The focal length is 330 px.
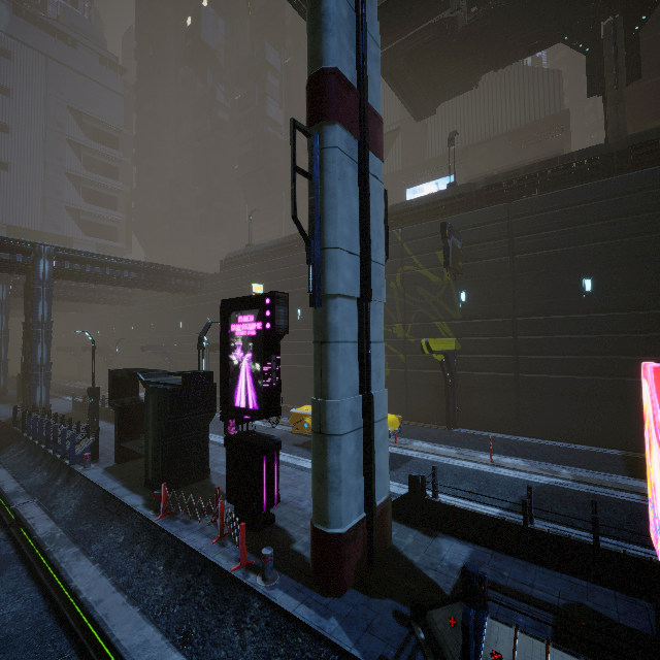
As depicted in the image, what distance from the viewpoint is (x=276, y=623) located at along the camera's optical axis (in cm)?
589

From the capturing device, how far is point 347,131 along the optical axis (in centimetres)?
681

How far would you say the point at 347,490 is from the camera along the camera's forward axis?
6336 mm

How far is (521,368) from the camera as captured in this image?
16.5 metres

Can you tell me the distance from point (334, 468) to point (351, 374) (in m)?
1.80

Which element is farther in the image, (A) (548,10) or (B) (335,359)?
(A) (548,10)

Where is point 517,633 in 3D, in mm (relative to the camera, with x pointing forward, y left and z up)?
(4520, -2563, -4159)

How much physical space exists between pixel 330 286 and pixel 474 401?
14755 mm

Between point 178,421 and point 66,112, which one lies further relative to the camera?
point 66,112

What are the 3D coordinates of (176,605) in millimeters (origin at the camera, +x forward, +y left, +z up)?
(6996, 3247, -5848)

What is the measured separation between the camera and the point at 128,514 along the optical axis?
973 centimetres

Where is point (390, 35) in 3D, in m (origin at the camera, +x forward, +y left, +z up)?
(20.81, -3.80, 18.57)

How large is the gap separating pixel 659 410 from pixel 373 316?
47.4 ft

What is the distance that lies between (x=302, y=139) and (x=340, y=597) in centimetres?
5389

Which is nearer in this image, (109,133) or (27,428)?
(27,428)

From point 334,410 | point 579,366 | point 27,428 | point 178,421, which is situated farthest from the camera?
point 27,428

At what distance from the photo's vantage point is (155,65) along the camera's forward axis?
70.7 metres

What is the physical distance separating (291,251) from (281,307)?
791 inches

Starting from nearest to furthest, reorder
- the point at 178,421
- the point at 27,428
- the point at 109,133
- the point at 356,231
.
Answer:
the point at 356,231 < the point at 178,421 < the point at 27,428 < the point at 109,133

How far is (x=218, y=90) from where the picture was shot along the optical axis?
54.1m

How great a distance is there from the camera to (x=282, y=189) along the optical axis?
1897 inches

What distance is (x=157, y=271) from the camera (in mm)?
29766

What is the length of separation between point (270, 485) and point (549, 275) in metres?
15.8
